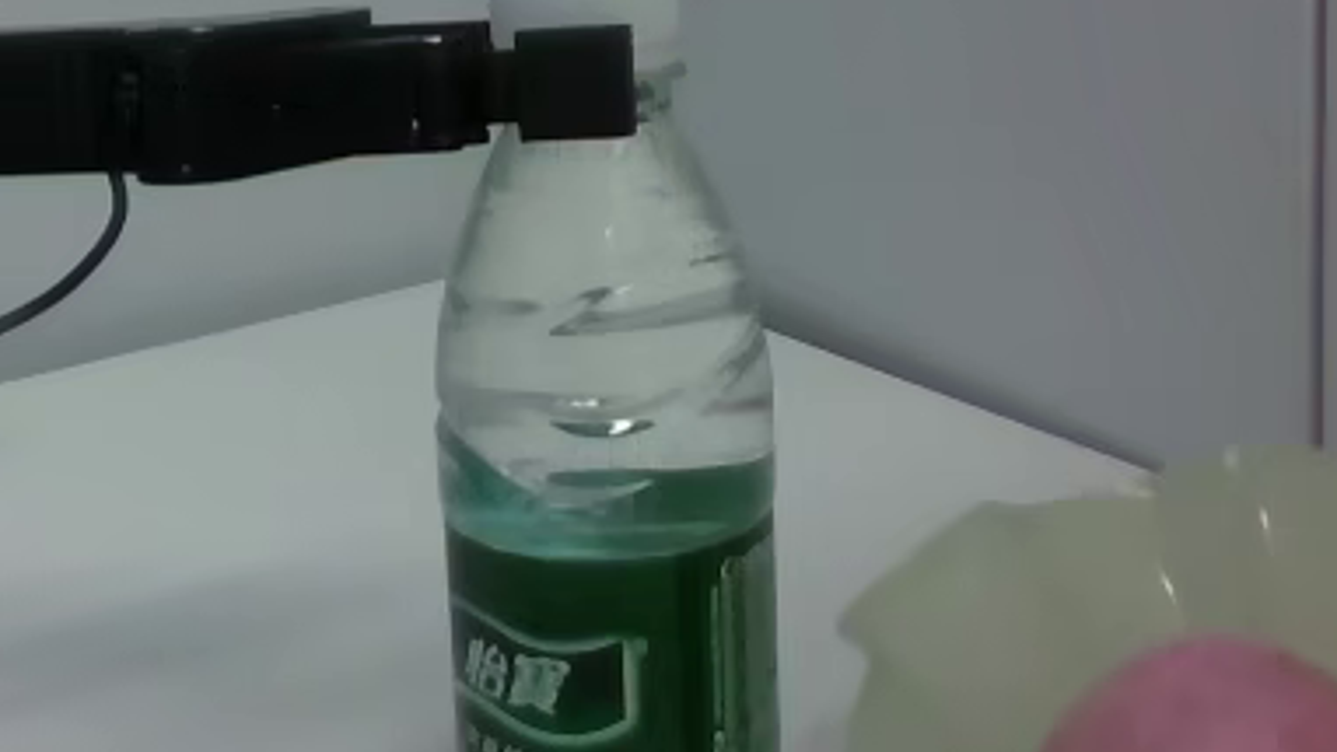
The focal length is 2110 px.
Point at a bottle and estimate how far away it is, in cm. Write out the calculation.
Location: (603, 355)
Edges: (443, 477), (772, 470)
Apparent size = sqrt((772 - 443)^2 + (477 - 470)^2) = 329 px
Real size ≈ 5.6 cm
Depth = focal length * real size / apparent size = 2110 * 5.6 / 329 = 35.9 cm
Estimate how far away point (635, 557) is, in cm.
34.8
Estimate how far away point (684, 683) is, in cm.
35.4
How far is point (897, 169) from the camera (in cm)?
69.1
